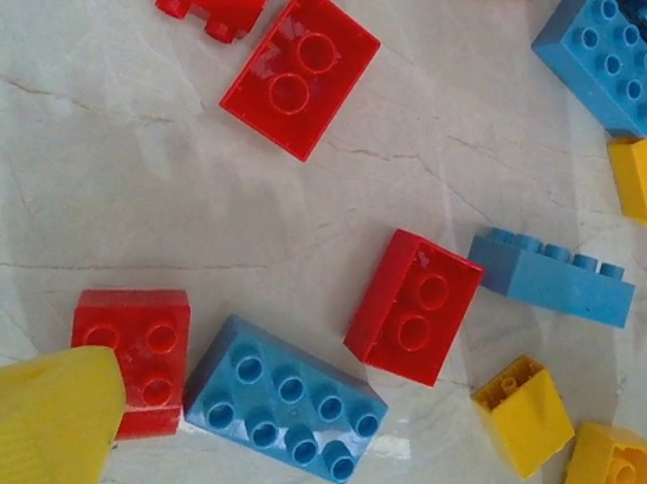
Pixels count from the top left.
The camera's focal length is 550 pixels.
1. Which way in the image would the red brick at (411,305) need to slide to cover the blue eight-stud brick at (286,400), right or left?
left
2. If the red brick at (411,305) and the blue eight-stud brick at (286,400) exchange spots in this image, where does the blue eight-stud brick at (286,400) sit relative to the red brick at (411,305), right or left?
right
3. With y pointing up, when moving the mouse from the blue eight-stud brick at (286,400) to the red brick at (411,305), is the vertical offset positive or negative?
positive
